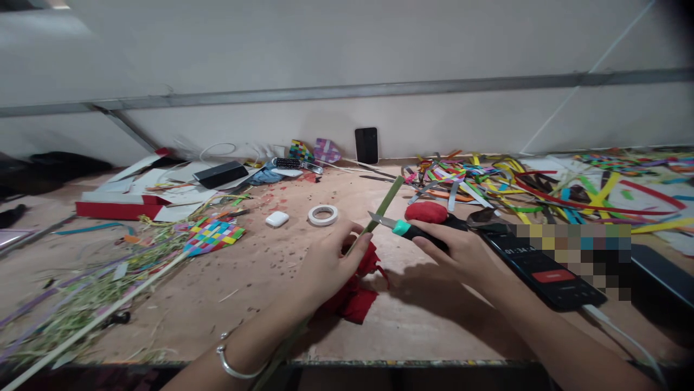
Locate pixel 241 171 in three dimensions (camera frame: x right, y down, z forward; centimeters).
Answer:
(-35.1, -9.9, 55.5)

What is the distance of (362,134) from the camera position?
0.543 m

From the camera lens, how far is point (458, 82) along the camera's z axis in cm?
44.0

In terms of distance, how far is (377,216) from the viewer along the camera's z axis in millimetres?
212

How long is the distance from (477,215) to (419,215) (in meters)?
0.136

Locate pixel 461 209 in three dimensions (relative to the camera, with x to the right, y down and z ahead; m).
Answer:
(0.270, 0.046, 0.411)

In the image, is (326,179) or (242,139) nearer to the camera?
(326,179)

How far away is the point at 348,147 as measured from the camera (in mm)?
598

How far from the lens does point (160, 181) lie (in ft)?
1.781

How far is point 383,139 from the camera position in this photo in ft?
1.911

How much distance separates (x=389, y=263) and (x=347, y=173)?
0.382m

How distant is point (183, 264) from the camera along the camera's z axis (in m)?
0.325

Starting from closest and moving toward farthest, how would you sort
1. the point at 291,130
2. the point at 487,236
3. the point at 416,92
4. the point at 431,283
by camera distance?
the point at 431,283, the point at 487,236, the point at 416,92, the point at 291,130

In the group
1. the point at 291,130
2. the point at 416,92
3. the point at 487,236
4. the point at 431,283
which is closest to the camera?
the point at 431,283

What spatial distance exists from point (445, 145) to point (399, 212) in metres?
0.409

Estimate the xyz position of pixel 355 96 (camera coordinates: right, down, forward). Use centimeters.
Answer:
(1.4, -35.8, 46.8)

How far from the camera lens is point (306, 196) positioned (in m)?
0.480

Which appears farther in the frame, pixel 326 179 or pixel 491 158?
pixel 491 158

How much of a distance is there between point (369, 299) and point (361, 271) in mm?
50

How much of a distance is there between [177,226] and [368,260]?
1.477 feet

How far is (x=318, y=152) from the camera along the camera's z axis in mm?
601

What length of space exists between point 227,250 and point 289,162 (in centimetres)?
36.8

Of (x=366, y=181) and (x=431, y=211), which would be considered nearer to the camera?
(x=431, y=211)
